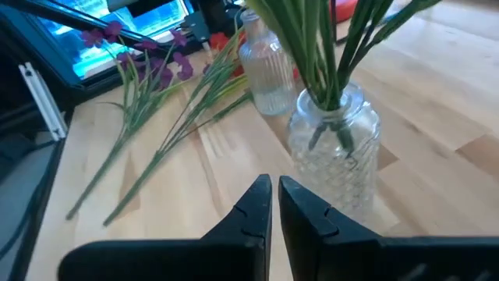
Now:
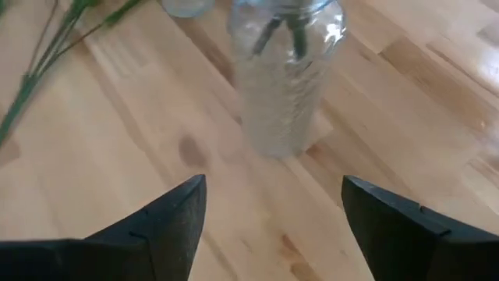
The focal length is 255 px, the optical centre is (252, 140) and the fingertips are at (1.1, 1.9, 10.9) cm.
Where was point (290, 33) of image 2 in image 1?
[334, 135]
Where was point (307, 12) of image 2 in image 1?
[344, 119]
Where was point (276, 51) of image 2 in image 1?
[324, 147]
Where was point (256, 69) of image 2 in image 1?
[312, 161]
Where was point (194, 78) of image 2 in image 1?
[270, 162]
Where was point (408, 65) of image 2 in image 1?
[489, 161]
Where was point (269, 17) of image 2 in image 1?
[316, 126]
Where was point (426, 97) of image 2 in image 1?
out of view
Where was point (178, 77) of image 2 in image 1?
[258, 160]
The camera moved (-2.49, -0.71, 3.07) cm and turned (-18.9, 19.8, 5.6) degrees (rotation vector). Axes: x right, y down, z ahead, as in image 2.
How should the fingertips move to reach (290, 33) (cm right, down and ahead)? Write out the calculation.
Match in image 1: (334, 135)
Lens distortion: small
Corrected for the turn = (334, 135) rotated by (18.9, -19.8, -5.6) degrees = (240, 45)
Shift in x = 240 − 290 = -50 px
Pixels from centre = 240 − 252 = -12 px
Depth = (focal length × move right − pixels from centre × move ahead) / shift = (255 × (-2.49) − (-12) × 3.07) / (-50) = (-634.95 − (-36.84)) / (-50) = -598.11 / (-50) = 12.0 cm
Right of the camera = (x − centre x) × depth / focal length = (290 − 252) × 12.0 / 255 = 1.8 cm
Down from the camera = (y − centre y) × depth / focal length = (33 − 140) × 12.0 / 255 = -5.0 cm
Offset = (right, down, depth) − fingertips = (1.8, -5.0, 12.0) − (1.1, 1.9, 10.9) = (0.7, -6.9, 1.1) cm
Between the fingers? no
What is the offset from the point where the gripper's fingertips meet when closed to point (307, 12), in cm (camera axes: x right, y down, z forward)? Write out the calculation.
Match in image 1: (344, 119)
Lens distortion: small
Corrected for the turn = (344, 119) rotated by (18.9, -19.8, -5.6) degrees = (249, 27)
Shift in x = 249 − 307 = -58 px
Pixels from centre = 249 − 252 = -3 px
Depth = (focal length × move right − pixels from centre × move ahead) / shift = (255 × (-2.49) − (-3) × 3.07) / (-58) = (-634.95 − (-9.21)) / (-58) = -625.74 / (-58) = 10.8 cm
Right of the camera = (x − centre x) × depth / focal length = (307 − 252) × 10.8 / 255 = 2.3 cm
Down from the camera = (y − centre y) × depth / focal length = (12 − 140) × 10.8 / 255 = -5.4 cm
Offset = (right, down, depth) − fingertips = (2.3, -5.4, 10.8) − (1.1, 1.9, 10.9) = (1.2, -7.3, -0.1) cm
Between the fingers? no
